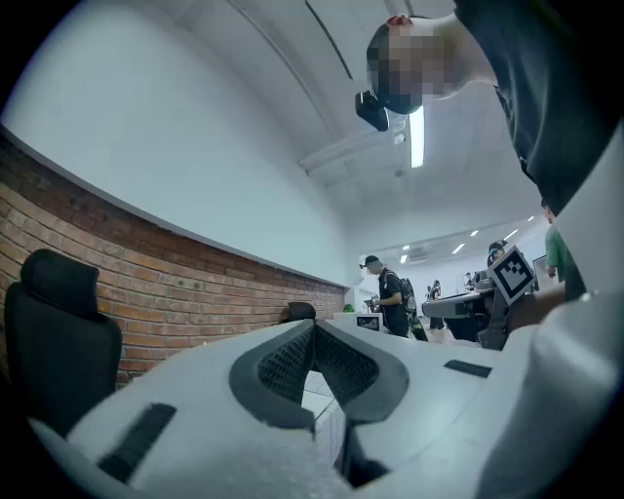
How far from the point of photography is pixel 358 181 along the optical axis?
8.339ft

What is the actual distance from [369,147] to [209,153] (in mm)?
1730

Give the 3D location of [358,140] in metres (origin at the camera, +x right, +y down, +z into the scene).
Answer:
(0.560, -1.279, 1.468)

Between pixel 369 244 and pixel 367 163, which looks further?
pixel 369 244

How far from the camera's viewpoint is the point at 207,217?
643mm

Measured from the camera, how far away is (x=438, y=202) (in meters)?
2.369

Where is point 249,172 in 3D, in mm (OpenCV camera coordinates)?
(-450, -557, 951)

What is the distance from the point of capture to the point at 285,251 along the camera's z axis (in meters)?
1.185

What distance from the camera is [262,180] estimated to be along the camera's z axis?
1078 mm

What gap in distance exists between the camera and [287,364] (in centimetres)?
7.4

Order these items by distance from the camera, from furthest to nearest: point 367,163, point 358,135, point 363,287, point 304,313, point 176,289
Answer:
1. point 363,287
2. point 367,163
3. point 358,135
4. point 304,313
5. point 176,289

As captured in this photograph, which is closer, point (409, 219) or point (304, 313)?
point (304, 313)

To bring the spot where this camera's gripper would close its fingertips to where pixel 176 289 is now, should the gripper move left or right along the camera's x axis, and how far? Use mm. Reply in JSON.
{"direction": "left", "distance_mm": 662}

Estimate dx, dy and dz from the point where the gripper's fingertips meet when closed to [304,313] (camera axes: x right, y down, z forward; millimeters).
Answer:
(-64, 523, 1121)

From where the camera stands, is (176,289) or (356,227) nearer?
(176,289)

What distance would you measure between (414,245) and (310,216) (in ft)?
7.569

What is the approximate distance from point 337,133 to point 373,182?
1251 millimetres

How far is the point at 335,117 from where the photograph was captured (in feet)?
4.849

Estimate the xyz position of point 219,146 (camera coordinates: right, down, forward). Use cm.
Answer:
(-58.1, -65.0, 73.5)

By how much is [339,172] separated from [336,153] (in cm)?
60.4

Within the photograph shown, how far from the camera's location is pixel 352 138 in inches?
57.10

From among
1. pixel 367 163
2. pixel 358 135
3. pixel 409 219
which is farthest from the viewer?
pixel 409 219

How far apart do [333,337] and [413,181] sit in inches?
133.72

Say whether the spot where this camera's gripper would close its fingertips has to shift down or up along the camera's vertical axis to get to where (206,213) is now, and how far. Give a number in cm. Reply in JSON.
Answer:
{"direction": "up", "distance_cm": 22.8}

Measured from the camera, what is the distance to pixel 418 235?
2.479 metres

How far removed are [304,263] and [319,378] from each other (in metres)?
0.977

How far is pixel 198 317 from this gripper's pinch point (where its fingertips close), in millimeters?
838
